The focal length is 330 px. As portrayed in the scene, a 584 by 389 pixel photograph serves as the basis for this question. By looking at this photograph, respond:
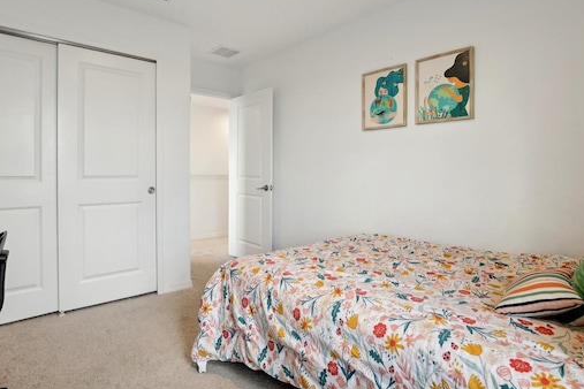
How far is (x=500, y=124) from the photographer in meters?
2.26

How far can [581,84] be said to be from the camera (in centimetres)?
198

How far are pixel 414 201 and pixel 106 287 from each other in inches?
101

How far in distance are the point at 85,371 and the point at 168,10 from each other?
2655 mm

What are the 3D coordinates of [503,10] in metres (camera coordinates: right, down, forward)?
(1.37, -1.20, 2.20)

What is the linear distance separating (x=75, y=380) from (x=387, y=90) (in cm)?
286

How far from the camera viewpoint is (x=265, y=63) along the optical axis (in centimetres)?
387

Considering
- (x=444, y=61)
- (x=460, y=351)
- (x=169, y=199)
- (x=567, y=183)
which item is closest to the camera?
(x=460, y=351)

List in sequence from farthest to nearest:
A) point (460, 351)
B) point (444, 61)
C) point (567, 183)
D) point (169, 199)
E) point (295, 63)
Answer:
point (295, 63)
point (169, 199)
point (444, 61)
point (567, 183)
point (460, 351)

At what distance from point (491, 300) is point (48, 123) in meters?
2.90

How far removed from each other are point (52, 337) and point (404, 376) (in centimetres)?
216

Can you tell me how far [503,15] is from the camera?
220cm

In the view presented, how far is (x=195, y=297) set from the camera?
2.85 metres

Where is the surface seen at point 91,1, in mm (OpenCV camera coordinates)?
(-1575, -1515, 2405)

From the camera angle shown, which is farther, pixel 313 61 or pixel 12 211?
pixel 313 61

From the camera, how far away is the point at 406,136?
8.93 ft

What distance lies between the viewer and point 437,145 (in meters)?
2.55

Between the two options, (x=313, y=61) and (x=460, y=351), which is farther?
(x=313, y=61)

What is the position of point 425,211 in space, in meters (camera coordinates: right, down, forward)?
(1.01, 0.12, 2.64)

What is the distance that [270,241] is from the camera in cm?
376

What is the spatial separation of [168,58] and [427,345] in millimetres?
2860

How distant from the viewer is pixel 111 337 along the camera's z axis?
2.12m

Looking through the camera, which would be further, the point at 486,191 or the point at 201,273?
the point at 201,273
